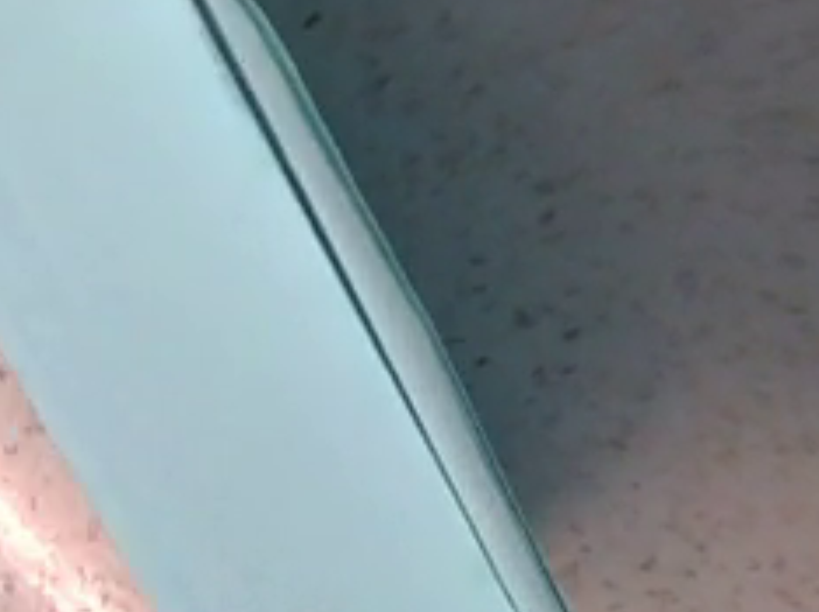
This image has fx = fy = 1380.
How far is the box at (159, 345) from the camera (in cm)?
16.3
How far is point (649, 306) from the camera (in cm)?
27.5
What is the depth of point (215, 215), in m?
0.163
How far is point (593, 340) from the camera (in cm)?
27.5
